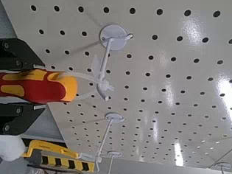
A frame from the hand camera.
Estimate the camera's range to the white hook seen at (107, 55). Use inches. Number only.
6.6
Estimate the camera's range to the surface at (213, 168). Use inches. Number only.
17.3
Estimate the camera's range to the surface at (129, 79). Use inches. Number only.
9.7
